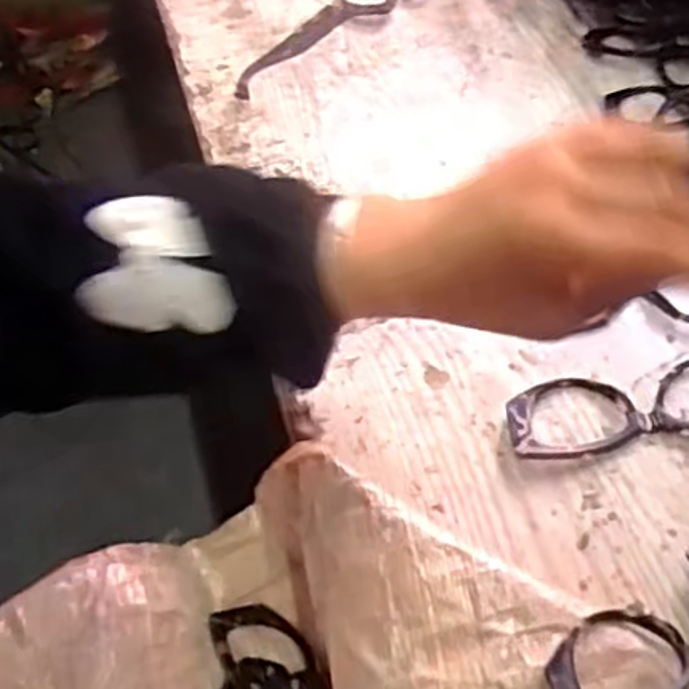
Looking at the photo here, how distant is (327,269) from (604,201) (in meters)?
0.118

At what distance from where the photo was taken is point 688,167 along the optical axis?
0.349 metres

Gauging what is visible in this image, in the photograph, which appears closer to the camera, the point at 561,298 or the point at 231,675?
the point at 561,298

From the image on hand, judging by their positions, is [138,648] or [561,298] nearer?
[561,298]

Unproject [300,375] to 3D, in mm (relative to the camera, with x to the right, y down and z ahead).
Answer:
(-19, 12, 436)

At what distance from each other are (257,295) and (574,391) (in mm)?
210

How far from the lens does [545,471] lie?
496mm

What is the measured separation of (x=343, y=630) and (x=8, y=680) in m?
0.152

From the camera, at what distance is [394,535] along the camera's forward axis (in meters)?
0.455

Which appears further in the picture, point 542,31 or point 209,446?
point 209,446

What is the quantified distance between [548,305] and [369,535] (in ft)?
0.485

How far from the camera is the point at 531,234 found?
14.30 inches

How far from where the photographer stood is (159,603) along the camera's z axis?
1.752 feet

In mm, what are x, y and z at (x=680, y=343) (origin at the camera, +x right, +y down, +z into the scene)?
(196, -1, 545)

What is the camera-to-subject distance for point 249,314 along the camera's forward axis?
15.81 inches

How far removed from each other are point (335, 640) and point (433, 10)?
0.505 m

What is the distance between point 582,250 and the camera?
1.180ft

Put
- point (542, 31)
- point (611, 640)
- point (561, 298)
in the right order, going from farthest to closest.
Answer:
point (542, 31) → point (611, 640) → point (561, 298)

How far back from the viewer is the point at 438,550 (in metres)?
0.450

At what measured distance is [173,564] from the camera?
56.4 cm

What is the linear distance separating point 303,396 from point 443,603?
138mm

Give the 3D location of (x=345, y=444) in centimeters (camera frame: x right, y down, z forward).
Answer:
(0.2, 5.0, 51.3)

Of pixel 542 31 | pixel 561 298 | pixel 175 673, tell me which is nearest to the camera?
pixel 561 298
